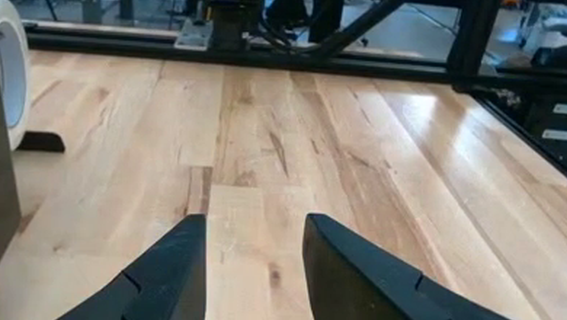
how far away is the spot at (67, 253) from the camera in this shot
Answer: The depth is 29 centimetres.
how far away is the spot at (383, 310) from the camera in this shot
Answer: The depth is 7 centimetres.
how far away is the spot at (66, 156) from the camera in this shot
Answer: The depth is 39 centimetres.
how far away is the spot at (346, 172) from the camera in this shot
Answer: The depth is 43 centimetres.
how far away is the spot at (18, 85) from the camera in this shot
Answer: The depth is 34 centimetres.
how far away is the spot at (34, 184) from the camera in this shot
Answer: The depth is 35 centimetres.
